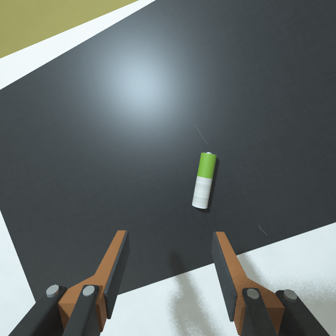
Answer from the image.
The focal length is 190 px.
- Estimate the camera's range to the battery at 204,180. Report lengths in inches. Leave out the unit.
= 6.8
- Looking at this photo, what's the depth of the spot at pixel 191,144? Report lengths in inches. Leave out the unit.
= 7.4
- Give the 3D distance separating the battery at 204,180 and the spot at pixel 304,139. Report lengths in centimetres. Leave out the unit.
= 9.6
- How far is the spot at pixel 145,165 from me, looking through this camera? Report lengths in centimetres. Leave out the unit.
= 19.5
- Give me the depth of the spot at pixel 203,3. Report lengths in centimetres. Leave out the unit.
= 18.3
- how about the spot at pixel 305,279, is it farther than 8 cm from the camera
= yes
